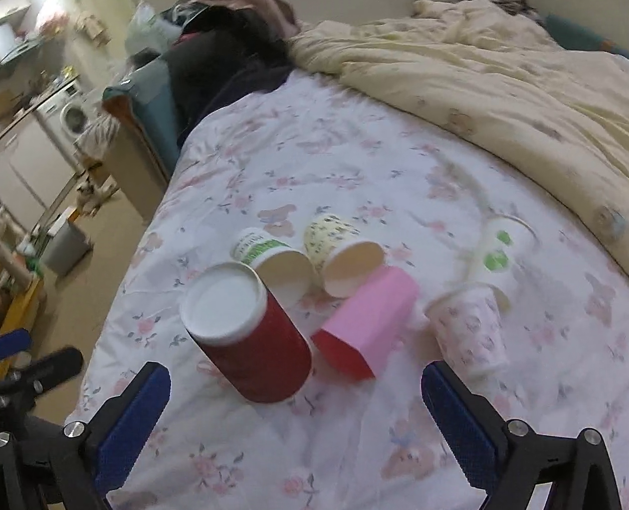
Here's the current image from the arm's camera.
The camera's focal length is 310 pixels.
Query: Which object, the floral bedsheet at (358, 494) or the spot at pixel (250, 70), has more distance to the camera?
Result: The spot at pixel (250, 70).
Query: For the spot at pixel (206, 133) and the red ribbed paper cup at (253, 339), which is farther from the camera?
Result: The spot at pixel (206, 133).
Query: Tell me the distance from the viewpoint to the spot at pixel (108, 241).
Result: 1276 millimeters.
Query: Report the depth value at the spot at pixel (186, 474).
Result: 206 millimeters.
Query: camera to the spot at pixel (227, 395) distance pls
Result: 264 millimeters.
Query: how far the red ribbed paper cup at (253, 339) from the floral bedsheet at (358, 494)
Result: 155 millimeters.
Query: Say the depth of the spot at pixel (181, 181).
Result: 503 millimeters.
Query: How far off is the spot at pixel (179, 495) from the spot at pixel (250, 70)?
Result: 1115 millimeters.
